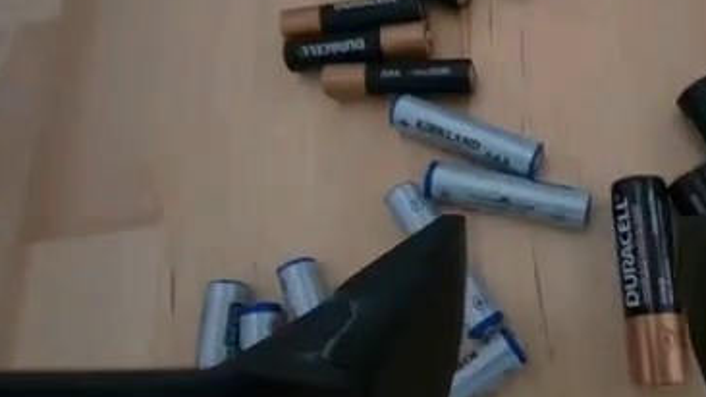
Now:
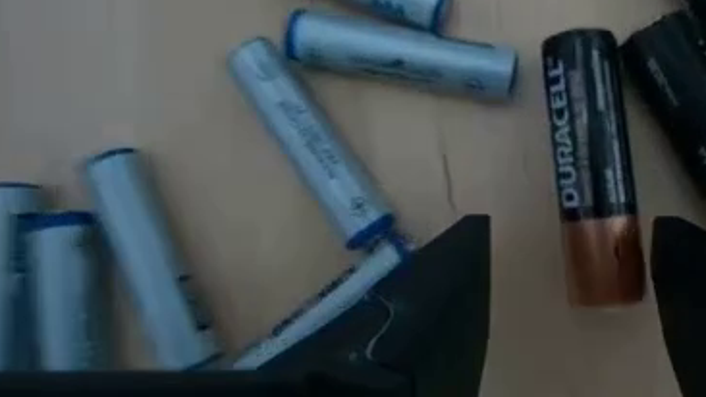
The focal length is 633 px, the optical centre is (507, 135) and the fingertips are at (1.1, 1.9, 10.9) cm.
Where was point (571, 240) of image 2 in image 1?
[633, 332]
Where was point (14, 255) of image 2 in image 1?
[228, 332]
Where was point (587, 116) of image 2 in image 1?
[645, 238]
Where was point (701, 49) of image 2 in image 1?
out of view
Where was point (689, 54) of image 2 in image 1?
out of view
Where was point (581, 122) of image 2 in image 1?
[641, 242]
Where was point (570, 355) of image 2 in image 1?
out of view
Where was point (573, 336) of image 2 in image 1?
out of view
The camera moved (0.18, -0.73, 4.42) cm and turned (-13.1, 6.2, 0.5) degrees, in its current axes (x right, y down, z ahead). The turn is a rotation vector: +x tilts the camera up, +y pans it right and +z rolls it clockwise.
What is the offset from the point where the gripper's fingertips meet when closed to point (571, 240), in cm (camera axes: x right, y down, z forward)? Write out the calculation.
Match in image 1: (633, 332)
Lens distortion: small
Corrected for the turn = (633, 332) rotated by (13.1, -6.2, -0.5) degrees = (560, 179)
Shift in y = 179 − 240 = -61 px
Pixels from centre = 179 − 135 = 44 px
Depth = (focal length × move down − pixels from centre × move ahead) ÷ shift = (633 × (-0.73) − 44 × 4.42) ÷ (-61) = (-462.09 − 194.48) ÷ (-61) = -656.57 ÷ (-61) = 10.8 cm
Right of the camera = (x − centre x) × depth ÷ focal length = (571 − 507) × 10.8 ÷ 633 = 1.1 cm
Down from the camera = (y − centre y) × depth ÷ focal length = (240 − 135) × 10.8 ÷ 633 = 1.8 cm
Offset = (right, down, depth) − fingertips = (1.1, 1.8, 10.8) − (1.1, 1.9, 10.9) = (0.0, -0.1, -0.1) cm
Between the fingers? yes
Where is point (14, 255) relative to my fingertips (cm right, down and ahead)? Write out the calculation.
Match in image 1: (228, 332)
Lens distortion: small
Corrected for the turn = (228, 332) rotated by (13.1, -6.2, -0.5) degrees = (158, 190)
Shift in x = 158 − 14 = 144 px
Pixels from centre = 158 − 507 = -349 px
Depth = (focal length × move right − pixels from centre × move ahead) ÷ shift = (633 × 0.18 − (-349) × 4.42) ÷ 144 = (113.94 − (-1542.58)) ÷ 144 = 1656.52 ÷ 144 = 11.5 cm
Right of the camera = (x − centre x) × depth ÷ focal length = (14 − 507) × 11.5 ÷ 633 = -9.0 cm
Down from the camera = (y − centre y) × depth ÷ focal length = (255 − 135) × 11.5 ÷ 633 = 2.2 cm
Offset = (right, down, depth) − fingertips = (-9.0, 2.2, 11.5) − (1.1, 1.9, 10.9) = (-10.1, 0.3, 0.6) cm
Between the fingers? no
